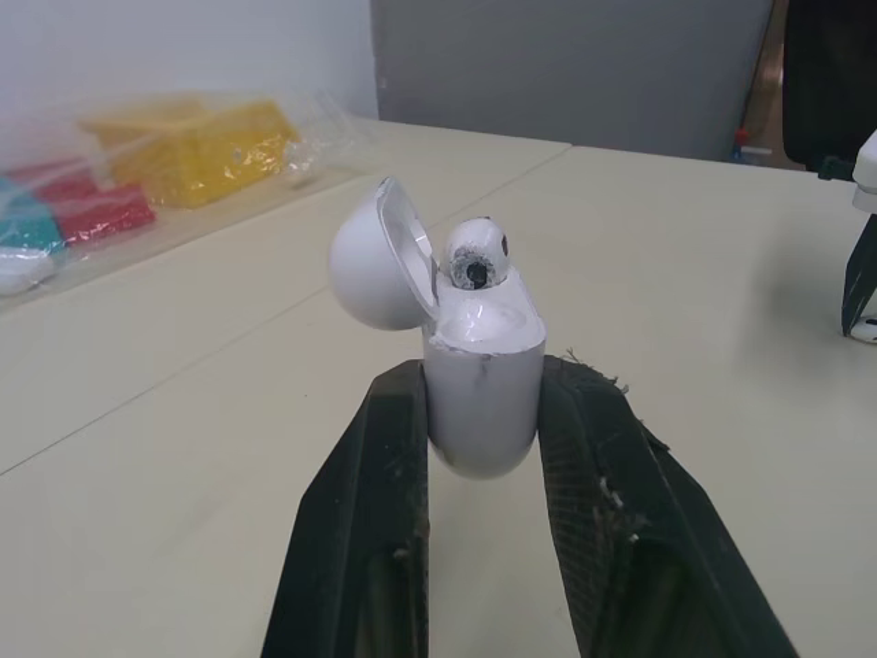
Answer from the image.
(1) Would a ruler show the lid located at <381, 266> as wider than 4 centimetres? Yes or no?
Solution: no
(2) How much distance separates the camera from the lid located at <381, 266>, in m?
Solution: 0.078
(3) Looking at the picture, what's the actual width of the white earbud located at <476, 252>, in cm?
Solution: 1.0
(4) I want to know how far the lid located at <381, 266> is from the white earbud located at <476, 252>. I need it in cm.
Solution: 1.6
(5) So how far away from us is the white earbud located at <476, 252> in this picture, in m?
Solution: 0.084
